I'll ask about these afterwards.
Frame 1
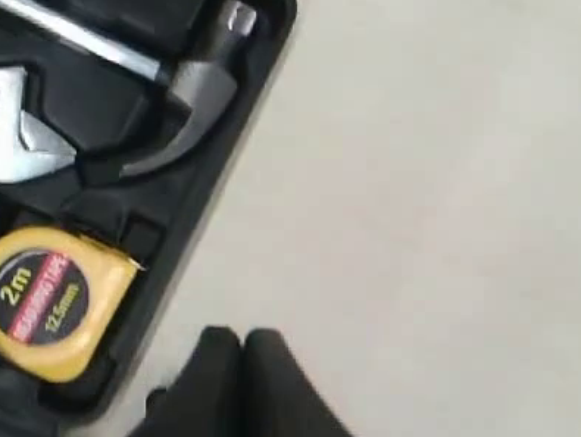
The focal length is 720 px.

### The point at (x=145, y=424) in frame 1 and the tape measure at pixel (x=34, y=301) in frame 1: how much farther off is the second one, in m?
0.190

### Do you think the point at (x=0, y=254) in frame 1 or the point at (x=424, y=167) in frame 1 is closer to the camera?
point at (x=0, y=254) in frame 1

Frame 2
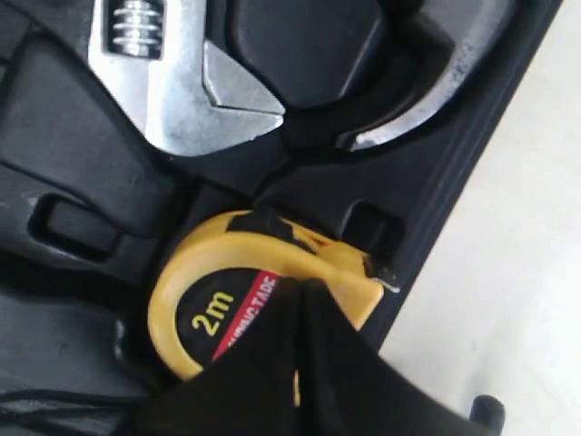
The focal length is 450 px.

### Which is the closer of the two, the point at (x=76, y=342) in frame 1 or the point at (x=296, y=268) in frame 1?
point at (x=76, y=342) in frame 1

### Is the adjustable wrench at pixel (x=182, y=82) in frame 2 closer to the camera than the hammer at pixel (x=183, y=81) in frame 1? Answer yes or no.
Yes

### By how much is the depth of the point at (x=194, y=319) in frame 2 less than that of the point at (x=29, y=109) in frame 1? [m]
0.168

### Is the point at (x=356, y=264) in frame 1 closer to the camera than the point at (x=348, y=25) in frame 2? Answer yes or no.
No

